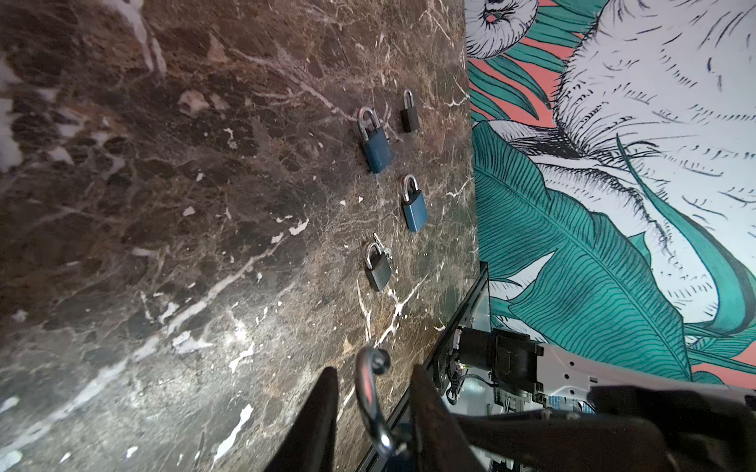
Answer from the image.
Which sideways move, left or right, gets the gripper away from the grey padlock?
left
Name the horizontal side of the gripper, as seen in the picture, where the small key is.
right
Is advancing the gripper 40 cm enough to take its fingertips past the grey padlock? Yes or no?
Yes
